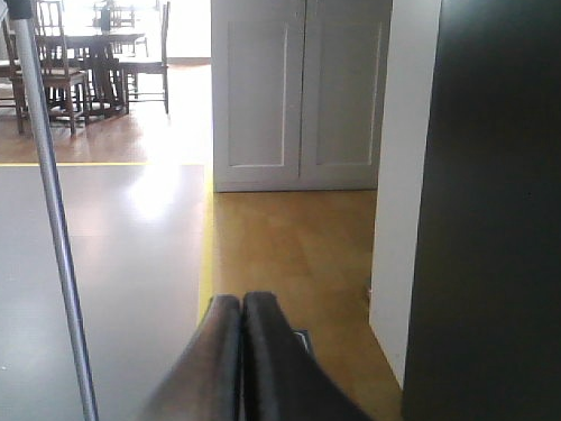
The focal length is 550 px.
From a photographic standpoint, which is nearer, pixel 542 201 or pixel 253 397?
pixel 253 397

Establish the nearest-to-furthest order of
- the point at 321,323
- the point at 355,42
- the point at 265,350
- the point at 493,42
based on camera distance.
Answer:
the point at 265,350 < the point at 493,42 < the point at 321,323 < the point at 355,42

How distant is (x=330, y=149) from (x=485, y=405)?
218.3cm

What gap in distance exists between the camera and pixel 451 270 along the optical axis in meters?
1.083

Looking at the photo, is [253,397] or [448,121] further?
[448,121]

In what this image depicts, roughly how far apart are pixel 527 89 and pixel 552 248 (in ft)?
0.720

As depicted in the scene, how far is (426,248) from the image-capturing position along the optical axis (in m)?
1.215

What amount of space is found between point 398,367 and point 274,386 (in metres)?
1.595

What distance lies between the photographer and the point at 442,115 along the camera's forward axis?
43.20 inches

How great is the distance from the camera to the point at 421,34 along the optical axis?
1.337 meters

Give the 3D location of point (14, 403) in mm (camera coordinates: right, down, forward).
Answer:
(-709, 513, 1481)

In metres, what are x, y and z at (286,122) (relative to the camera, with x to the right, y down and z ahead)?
(0.031, -0.469, 2.976)

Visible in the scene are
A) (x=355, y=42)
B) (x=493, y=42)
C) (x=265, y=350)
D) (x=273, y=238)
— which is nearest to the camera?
(x=265, y=350)

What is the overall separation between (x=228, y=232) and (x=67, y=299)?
1.665 m

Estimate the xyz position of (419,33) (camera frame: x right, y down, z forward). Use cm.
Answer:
(33.2, -42.7, 135.4)

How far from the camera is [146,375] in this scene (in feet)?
5.270

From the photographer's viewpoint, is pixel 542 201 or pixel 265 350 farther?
pixel 542 201

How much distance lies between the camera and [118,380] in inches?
62.50

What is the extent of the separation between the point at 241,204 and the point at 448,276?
1864mm

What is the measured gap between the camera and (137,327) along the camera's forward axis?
6.002 feet

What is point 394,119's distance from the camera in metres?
1.555

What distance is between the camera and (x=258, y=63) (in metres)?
2.843

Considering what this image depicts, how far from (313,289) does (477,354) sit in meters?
1.101
